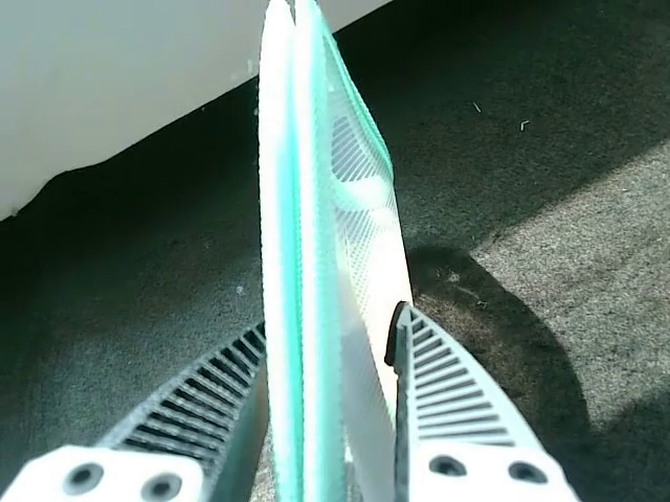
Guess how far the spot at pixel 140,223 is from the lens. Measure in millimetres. about 303 millimetres
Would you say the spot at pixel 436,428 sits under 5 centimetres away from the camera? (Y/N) N
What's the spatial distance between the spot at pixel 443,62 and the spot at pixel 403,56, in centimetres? about 2.8 centimetres
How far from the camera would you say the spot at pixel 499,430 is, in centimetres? about 8.6 centimetres
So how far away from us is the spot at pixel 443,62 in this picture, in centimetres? about 29.9 centimetres
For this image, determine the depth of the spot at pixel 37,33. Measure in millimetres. about 337 millimetres
